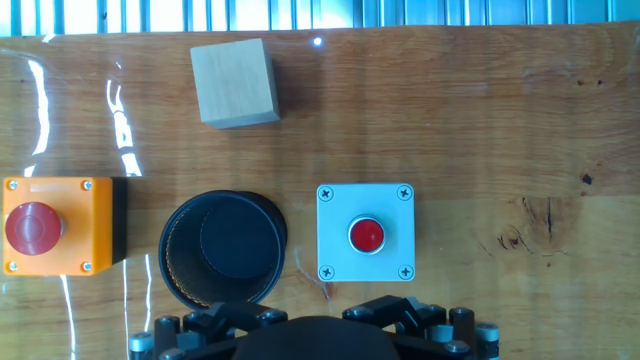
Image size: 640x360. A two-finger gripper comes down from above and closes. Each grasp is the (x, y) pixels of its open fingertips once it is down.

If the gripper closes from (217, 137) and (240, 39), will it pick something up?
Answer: Yes

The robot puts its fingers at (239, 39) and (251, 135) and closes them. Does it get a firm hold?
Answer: Yes

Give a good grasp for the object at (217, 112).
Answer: [[192, 94], [284, 81]]

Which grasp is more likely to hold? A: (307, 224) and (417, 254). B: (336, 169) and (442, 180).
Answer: A

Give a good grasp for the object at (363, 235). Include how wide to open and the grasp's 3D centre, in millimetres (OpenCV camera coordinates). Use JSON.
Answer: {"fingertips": [[306, 230], [419, 229]], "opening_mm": 90, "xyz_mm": [32, 43, 357]}

